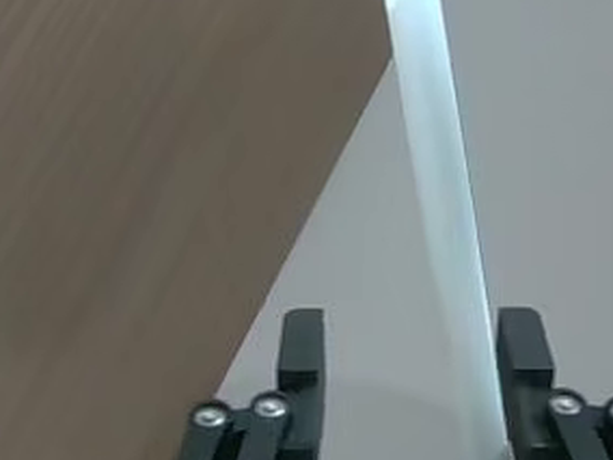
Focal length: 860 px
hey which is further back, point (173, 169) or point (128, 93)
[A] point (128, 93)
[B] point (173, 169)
B
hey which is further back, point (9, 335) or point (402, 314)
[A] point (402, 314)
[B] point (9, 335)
A
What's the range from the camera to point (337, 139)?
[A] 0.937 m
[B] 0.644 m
B
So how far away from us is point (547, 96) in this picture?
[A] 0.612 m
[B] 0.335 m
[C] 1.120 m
A
